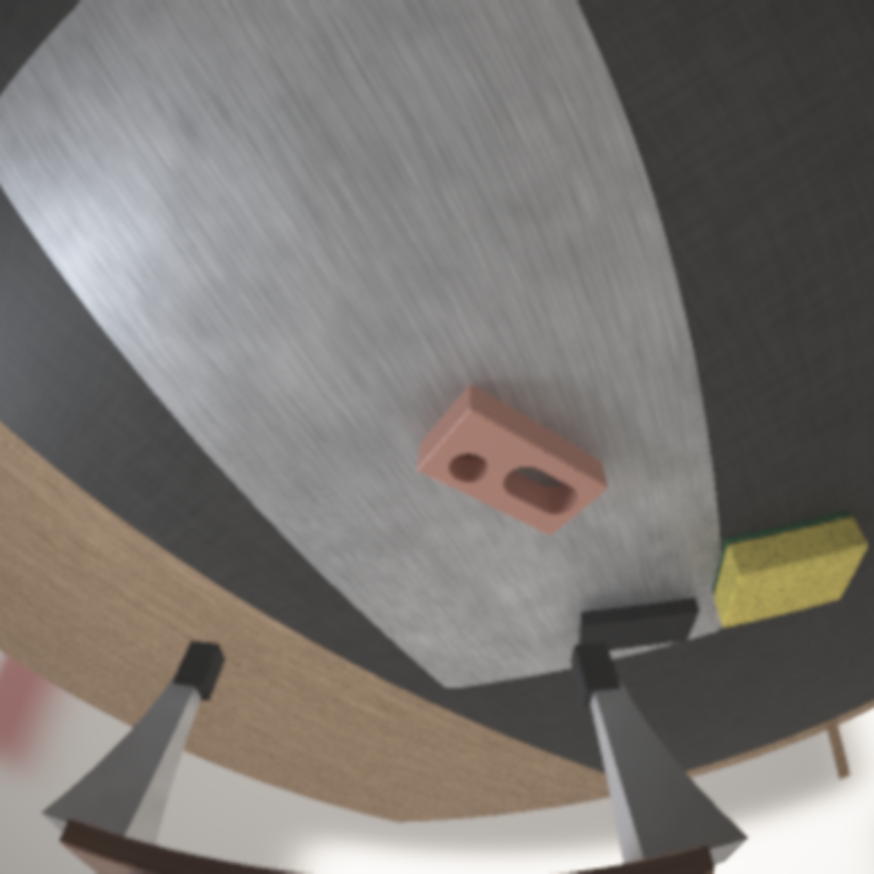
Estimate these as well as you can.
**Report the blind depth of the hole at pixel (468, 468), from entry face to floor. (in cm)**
1.9

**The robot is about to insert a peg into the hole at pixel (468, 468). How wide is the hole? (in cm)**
2.1

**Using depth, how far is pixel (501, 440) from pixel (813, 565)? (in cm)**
25.1

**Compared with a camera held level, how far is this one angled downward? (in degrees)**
50

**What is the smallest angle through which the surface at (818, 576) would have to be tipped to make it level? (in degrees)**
0

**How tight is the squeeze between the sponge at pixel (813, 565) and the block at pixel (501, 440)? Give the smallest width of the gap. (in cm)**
13.1

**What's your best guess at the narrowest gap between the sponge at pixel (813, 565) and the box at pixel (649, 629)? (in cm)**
1.4

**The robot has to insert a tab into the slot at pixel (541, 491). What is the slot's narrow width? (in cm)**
2.5

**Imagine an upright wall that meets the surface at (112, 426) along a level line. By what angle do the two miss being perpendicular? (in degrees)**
0

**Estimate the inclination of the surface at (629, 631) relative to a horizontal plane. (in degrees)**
2

